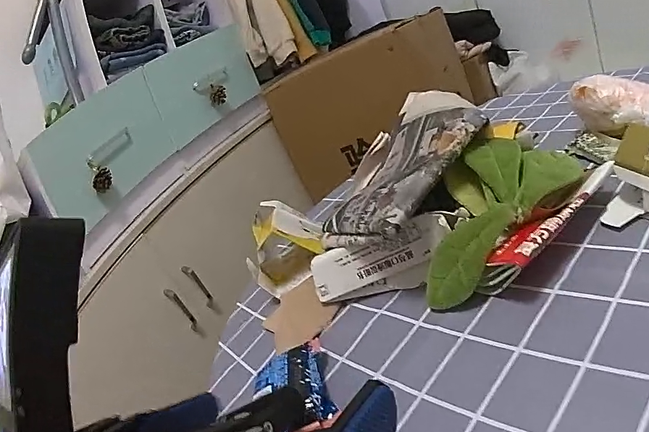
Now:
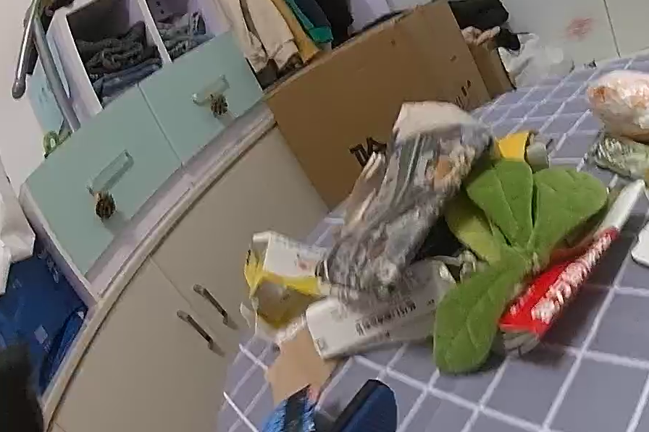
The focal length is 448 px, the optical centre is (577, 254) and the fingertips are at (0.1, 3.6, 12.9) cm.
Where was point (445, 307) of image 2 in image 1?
[440, 251]
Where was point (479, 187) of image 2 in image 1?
[475, 157]
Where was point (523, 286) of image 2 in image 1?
[508, 234]
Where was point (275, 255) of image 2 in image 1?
[281, 218]
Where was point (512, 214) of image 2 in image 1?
[502, 178]
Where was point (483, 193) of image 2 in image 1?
[478, 162]
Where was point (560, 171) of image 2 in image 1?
[544, 152]
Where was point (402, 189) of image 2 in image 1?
[407, 159]
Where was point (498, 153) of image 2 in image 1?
[492, 134]
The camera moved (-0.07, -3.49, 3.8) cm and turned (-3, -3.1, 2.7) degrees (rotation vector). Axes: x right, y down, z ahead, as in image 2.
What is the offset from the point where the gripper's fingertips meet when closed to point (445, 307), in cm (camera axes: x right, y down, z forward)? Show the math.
In image 1: (440, 251)
Lens distortion: small
Corrected for the turn = (440, 251) rotated by (3, 3.1, -2.7) degrees = (465, 234)
Shift in y = 234 − 307 = -73 px
Pixels from centre = 234 − 254 = -20 px
Depth = (focal length × move down − pixels from centre × move ahead) / shift = (448 × (-3.49) − (-20) × 3.8) / (-73) = (-1563.52 − (-76)) / (-73) = -1487.52 / (-73) = 20.4 cm
Right of the camera ≈ -6.2 cm
Down from the camera ≈ 2.5 cm
From the fingertips = (right, down, depth) − fingertips = (-6.2, 2.5, 20.4) − (0.1, 3.6, 12.9) = (-6.3, -1.1, 7.5) cm
Is that point where the fingertips would close? no
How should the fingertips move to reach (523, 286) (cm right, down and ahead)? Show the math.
In image 1: (508, 234)
Lens distortion: small
Corrected for the turn = (508, 234) rotated by (3, 3.1, -2.7) degrees = (531, 213)
Shift in y = 213 − 286 = -73 px
Pixels from centre = 213 − 254 = -41 px
Depth = (focal length × move down − pixels from centre × move ahead) / shift = (448 × (-3.49) − (-41) × 3.8) / (-73) = (-1563.52 − (-155.8)) / (-73) = -1407.72 / (-73) = 19.3 cm
Right of the camera = (x − centre x) × depth / focal length = (523 − 577) × 19.3 / 448 = -2.3 cm
Down from the camera = (y − centre y) × depth / focal length = (286 − 254) × 19.3 / 448 = 1.4 cm
From the fingertips = (right, down, depth) − fingertips = (-2.3, 1.4, 19.3) − (0.1, 3.6, 12.9) = (-2.4, -2.2, 6.4) cm
Is that point where the fingertips would close? no
